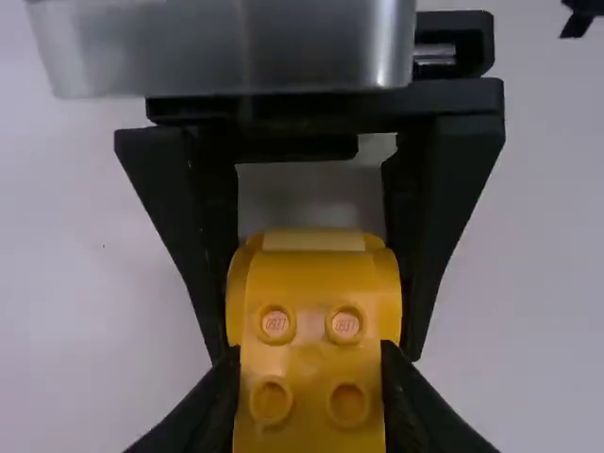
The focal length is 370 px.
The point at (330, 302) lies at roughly 8.7 cm from the camera.
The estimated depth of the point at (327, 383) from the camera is 8.2 cm.
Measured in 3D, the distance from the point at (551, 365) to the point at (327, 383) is 9.8 cm.
